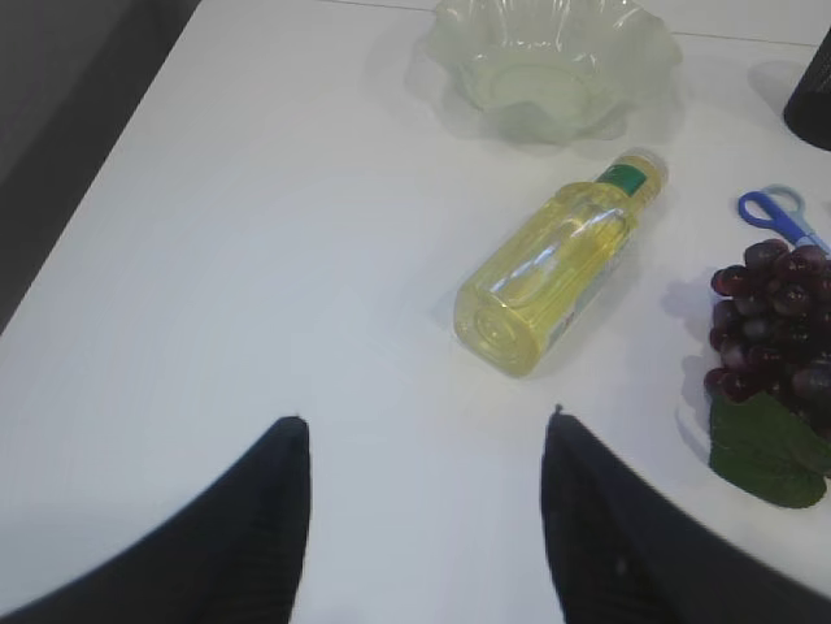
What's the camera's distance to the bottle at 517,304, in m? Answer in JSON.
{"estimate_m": 0.370}

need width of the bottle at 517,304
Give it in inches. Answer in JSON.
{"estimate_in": 2.5}

